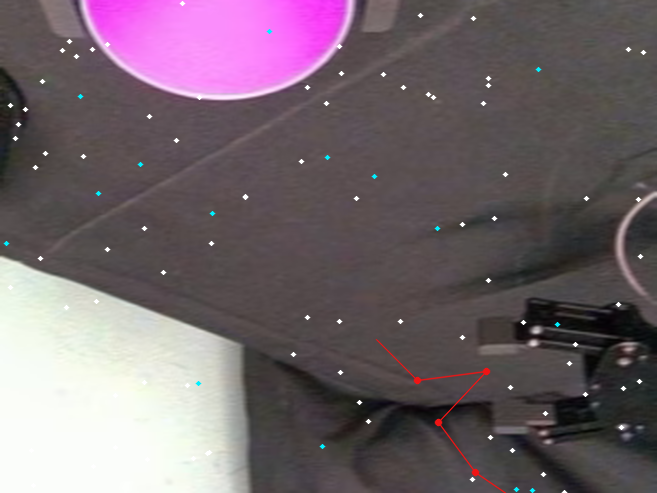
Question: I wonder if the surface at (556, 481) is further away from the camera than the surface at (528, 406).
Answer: yes

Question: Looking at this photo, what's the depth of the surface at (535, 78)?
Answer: 12.1 inches

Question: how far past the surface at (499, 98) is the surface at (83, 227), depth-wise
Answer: 3.3 inches

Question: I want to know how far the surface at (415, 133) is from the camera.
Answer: 13.3 inches

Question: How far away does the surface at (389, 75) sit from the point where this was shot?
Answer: 11.8 inches

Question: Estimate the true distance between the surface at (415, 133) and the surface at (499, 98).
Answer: 1.7 inches

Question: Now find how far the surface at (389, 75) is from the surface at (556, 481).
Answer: 23.9 inches

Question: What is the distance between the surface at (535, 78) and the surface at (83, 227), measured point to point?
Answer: 10.7 inches

